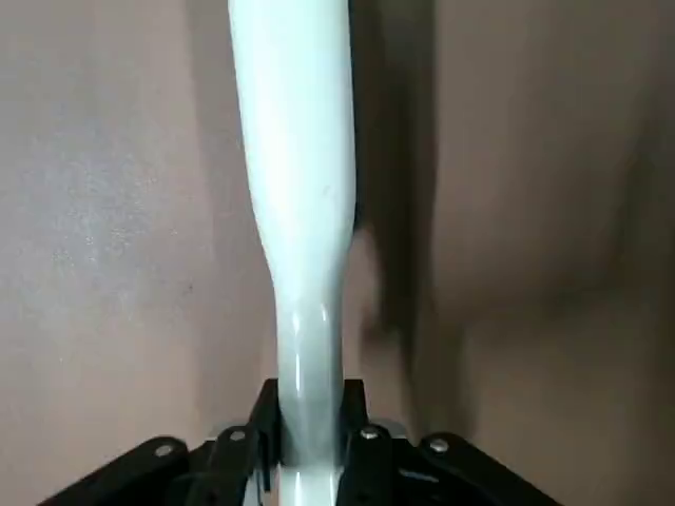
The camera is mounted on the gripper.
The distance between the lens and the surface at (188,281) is 20.1 cm.
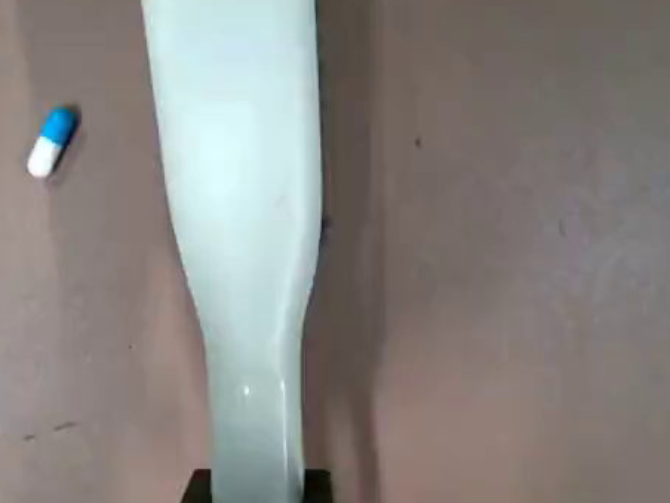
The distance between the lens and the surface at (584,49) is 20.3 cm.
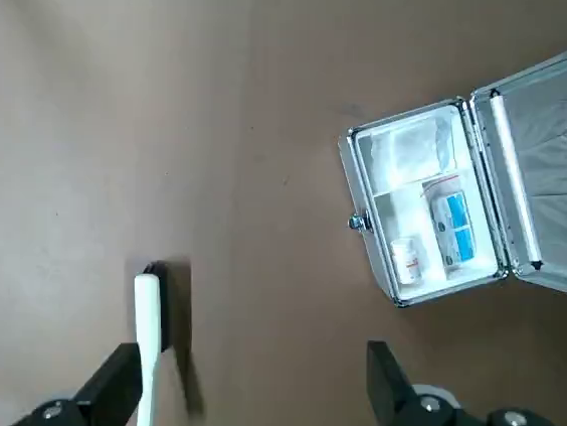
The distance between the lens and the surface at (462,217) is 53.2 cm.
